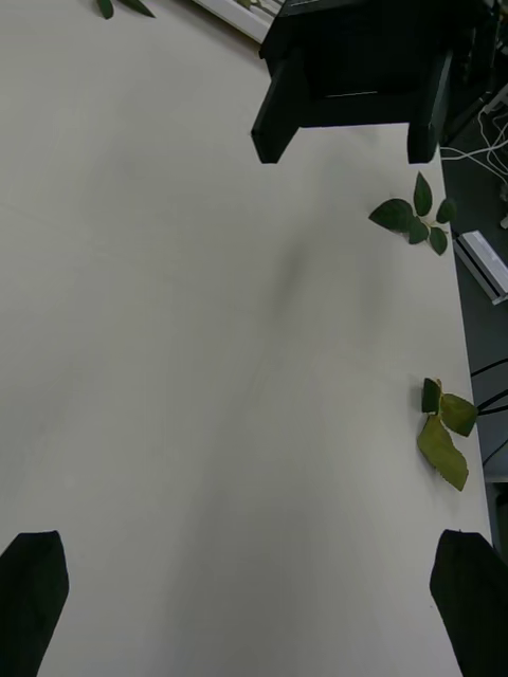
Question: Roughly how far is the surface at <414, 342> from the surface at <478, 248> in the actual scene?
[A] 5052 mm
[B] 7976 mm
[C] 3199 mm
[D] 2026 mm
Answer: D

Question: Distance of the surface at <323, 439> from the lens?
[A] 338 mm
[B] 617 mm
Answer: A

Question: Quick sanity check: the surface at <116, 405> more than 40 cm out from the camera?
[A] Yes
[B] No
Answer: B

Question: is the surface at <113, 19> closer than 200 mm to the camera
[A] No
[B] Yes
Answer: A

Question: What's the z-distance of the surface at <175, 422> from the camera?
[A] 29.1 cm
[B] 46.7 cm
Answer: A

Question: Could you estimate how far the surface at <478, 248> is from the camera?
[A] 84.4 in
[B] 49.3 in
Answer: A

